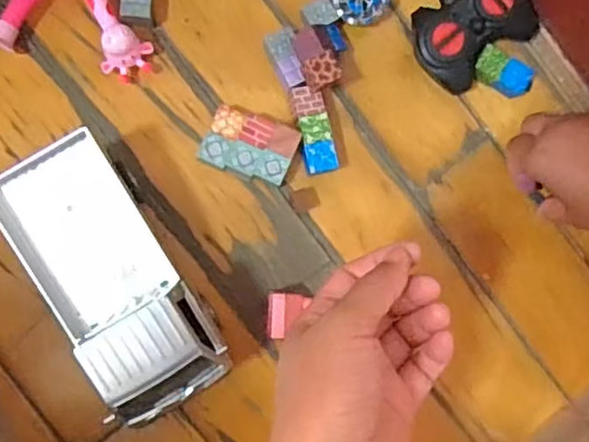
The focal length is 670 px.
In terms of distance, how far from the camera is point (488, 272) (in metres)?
0.506

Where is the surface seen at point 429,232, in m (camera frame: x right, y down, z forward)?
(0.099, 0.008, 0.497)

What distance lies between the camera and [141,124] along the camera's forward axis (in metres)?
0.483

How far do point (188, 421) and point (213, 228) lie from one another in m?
0.135

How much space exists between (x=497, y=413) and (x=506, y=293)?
8.8 cm

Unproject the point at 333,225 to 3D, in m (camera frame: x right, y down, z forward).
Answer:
(0.028, 0.003, 0.491)

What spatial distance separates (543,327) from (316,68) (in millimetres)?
255

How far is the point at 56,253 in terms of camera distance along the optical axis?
0.429 metres

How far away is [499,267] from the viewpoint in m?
0.506

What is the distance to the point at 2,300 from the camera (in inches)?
18.21

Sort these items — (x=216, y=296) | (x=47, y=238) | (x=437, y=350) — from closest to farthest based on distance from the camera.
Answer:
(x=437, y=350) → (x=47, y=238) → (x=216, y=296)

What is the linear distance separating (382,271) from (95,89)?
273 mm

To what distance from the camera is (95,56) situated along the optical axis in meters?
0.486

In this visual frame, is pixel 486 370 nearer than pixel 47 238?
No

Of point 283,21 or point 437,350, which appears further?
point 283,21

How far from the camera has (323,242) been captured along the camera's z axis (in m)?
0.488

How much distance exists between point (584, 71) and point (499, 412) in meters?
0.265

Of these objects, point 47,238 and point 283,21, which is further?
point 283,21

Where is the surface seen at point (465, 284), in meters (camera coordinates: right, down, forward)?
(0.126, 0.047, 0.500)

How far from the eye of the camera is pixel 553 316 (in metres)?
0.505

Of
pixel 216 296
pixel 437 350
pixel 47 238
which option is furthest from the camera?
pixel 216 296

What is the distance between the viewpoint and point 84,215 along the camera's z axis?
430 millimetres

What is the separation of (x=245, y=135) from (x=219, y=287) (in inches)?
4.27
